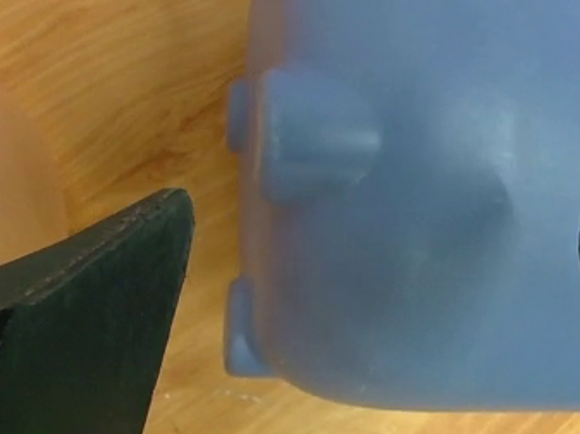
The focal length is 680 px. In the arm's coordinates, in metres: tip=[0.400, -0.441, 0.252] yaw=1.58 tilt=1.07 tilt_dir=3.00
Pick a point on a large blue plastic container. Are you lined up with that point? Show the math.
Large blue plastic container: pixel (496, 45)
Spot straight below the gripper: (353, 218)
Offset right in the image ≈ 0.033 m
Offset up in the image ≈ 0.046 m
Image right, in the arm's axes = (cos(yaw), sin(yaw)) = (cos(1.58), sin(1.58)) = (-0.009, 1.000)
Image up, in the arm's axes = (-sin(yaw), cos(yaw)) = (-1.000, -0.009)
Move = offset right * image right + offset up * image up = 0.033 * (-0.009, 1.000) + 0.046 * (-1.000, -0.009) = (-0.046, 0.033) m
New position = tip + move = (0.400, -0.441) + (-0.046, 0.033) = (0.354, -0.408) m
Distance to move = sqrt((-0.046)^2 + 0.033^2) = 0.057 m
Lined up (within 0.02 m)? 0.057 >= 0.02, so no
